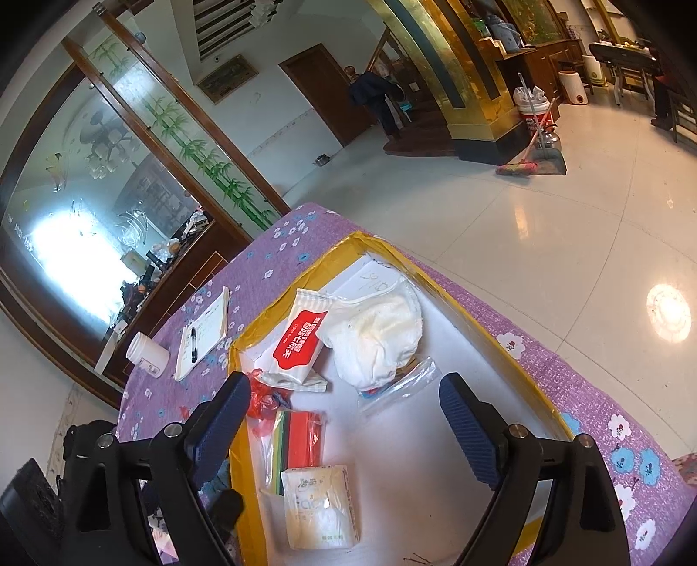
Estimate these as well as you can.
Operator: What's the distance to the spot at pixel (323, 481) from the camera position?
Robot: roughly 0.154 m
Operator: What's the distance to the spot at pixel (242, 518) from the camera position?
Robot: roughly 0.157 m
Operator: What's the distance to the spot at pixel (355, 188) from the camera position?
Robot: roughly 2.667 m
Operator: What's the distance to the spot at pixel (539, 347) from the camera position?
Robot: roughly 0.157 m
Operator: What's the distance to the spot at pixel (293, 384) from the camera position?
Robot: roughly 0.234 m
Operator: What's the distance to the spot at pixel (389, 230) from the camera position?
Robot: roughly 1.812 m
